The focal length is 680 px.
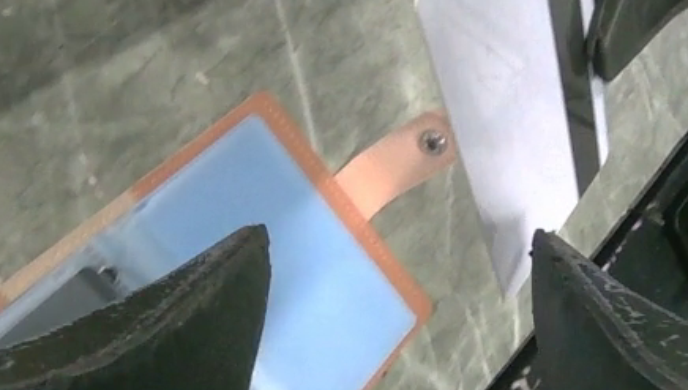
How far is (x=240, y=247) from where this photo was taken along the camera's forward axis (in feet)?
0.422

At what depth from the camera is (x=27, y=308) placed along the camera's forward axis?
0.650 ft

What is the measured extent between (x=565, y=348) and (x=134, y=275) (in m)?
0.142

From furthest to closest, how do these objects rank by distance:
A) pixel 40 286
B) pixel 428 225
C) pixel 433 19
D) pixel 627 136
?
pixel 627 136 > pixel 428 225 > pixel 40 286 > pixel 433 19

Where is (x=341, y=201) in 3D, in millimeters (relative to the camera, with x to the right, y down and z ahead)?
(0, 2, 249)

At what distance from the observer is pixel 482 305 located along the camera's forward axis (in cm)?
28.5

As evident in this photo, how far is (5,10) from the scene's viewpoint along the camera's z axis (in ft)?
0.678

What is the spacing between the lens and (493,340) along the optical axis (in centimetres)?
28.6

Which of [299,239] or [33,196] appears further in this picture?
[299,239]

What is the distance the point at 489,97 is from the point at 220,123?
12.4 cm

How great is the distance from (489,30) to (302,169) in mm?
129

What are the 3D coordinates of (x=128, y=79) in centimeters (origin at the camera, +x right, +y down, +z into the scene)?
(-6.7, -3.7, 22.2)

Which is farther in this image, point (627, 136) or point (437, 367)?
point (627, 136)

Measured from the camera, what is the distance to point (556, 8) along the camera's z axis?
0.135 metres

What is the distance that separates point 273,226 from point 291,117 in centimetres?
4.3

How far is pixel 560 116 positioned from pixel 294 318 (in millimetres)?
116

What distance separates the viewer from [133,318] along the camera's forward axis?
0.320 feet

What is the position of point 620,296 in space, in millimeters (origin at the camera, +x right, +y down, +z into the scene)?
(42, 15, 99)

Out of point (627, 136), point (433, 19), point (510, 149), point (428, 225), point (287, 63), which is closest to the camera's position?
point (433, 19)

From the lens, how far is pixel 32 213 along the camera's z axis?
0.664ft

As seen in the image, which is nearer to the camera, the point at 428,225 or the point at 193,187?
the point at 193,187

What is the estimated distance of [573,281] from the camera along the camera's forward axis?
0.105 meters

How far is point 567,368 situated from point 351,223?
15.1 cm
